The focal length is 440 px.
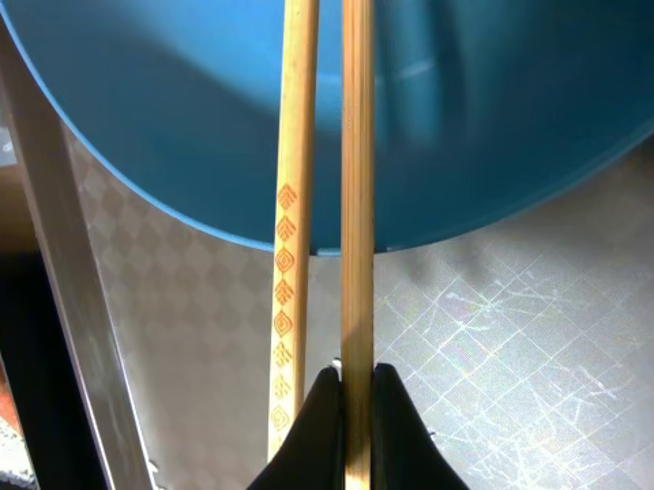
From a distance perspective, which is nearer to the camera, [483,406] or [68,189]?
[483,406]

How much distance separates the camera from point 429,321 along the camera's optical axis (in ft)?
0.484

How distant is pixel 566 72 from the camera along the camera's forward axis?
0.099 m

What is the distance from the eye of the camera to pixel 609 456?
0.132 m

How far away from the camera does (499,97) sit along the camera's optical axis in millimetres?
113

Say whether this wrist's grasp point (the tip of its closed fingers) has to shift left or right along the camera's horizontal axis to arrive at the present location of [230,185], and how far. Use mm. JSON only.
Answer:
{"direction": "left", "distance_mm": 31}

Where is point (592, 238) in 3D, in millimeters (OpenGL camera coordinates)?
(75, 2, -120)

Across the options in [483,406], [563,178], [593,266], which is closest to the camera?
[563,178]

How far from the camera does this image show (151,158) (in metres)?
0.130

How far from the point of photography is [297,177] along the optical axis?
0.309ft

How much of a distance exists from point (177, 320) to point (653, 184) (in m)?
0.183

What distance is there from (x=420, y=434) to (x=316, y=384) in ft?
0.081

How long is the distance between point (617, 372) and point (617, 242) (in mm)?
39

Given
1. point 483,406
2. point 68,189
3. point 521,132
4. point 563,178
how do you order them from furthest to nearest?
1. point 68,189
2. point 483,406
3. point 521,132
4. point 563,178

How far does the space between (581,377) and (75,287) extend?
0.217 meters

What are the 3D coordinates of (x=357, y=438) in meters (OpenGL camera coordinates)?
(0.006, -0.037, -0.084)

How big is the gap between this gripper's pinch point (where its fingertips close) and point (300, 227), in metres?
0.039

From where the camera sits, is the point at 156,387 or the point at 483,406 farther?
the point at 156,387

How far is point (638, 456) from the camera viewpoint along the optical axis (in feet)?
0.421

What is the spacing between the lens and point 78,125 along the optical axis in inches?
5.09

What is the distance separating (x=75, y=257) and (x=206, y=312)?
75 mm

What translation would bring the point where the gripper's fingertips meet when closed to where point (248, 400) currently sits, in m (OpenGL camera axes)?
(-0.038, -0.033, -0.099)

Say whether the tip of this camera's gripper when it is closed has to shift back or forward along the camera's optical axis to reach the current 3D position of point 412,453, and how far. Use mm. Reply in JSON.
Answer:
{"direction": "back", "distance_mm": 36}

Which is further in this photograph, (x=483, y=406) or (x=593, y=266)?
(x=483, y=406)

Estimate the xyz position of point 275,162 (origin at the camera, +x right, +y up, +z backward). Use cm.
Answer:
(-1.5, 2.5, -13.5)

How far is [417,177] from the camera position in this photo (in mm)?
110

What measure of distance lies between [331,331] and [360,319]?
8.2 cm
